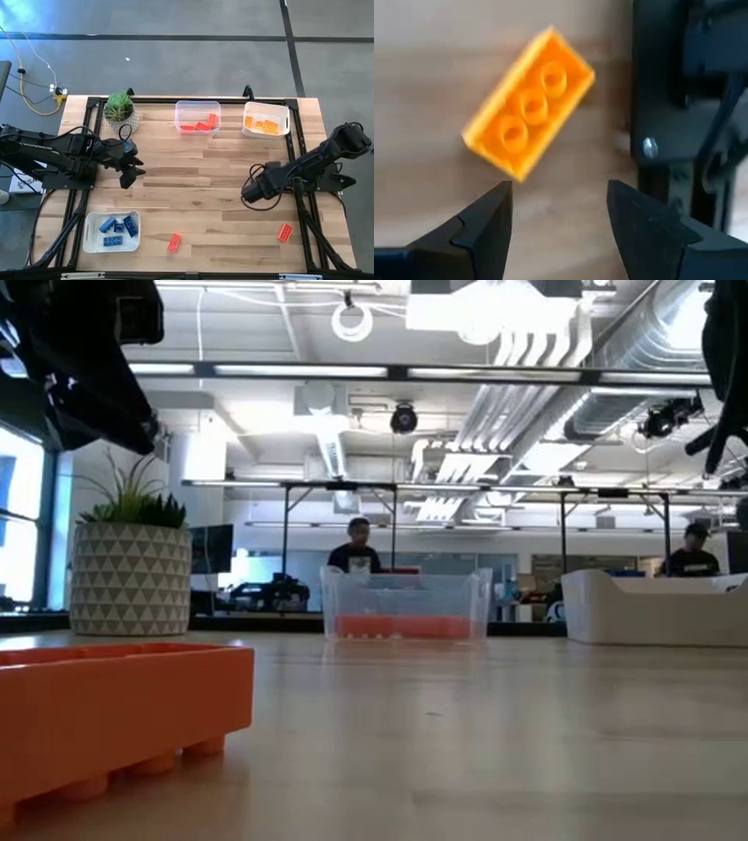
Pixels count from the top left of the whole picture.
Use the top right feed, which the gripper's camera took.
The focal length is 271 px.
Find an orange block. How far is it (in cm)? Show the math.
Pixel: (528, 102)
Opposite edges: (489, 161), (573, 50)
Apparent size = sqrt((573 - 489)**2 + (161 - 50)**2) = 139 px
Actual size ~ 6.5 cm
Depth = focal length * actual size / apparent size = 271 * 6.5 / 139 = 12.7 cm
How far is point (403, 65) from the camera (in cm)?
12.5
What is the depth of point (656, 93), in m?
0.150
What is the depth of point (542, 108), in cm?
12.8
